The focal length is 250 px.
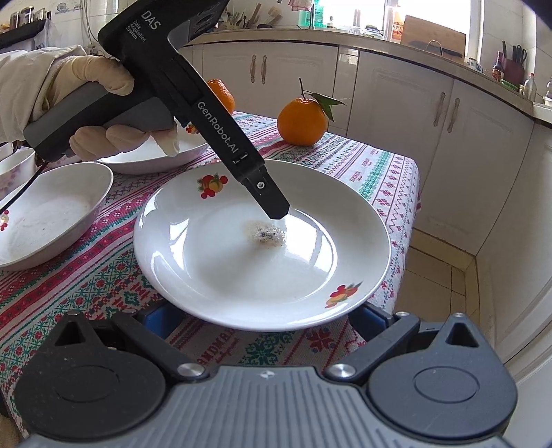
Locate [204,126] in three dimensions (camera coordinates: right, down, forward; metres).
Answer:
(-0.033, -0.058, 0.123)

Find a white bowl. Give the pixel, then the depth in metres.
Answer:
(48, 221), 0.202 metres

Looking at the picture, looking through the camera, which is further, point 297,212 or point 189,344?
point 297,212

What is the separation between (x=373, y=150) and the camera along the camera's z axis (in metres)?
0.435

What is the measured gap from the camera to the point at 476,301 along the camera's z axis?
72.6cm

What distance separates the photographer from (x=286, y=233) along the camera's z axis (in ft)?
0.628

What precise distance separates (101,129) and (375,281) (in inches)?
8.14

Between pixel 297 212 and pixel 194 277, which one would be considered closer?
pixel 194 277

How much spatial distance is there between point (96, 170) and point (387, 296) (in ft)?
1.036

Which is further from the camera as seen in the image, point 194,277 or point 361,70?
point 361,70

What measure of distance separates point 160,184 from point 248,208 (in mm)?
134

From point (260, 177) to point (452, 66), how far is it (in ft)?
3.102

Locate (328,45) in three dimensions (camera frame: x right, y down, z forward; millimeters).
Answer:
(246, -771, 806)

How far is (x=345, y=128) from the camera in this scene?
3.220ft

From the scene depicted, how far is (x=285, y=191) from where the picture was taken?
218mm

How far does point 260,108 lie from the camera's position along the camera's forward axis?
114.4 centimetres

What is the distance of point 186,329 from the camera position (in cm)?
14.3

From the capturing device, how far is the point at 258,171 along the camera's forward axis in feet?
0.497
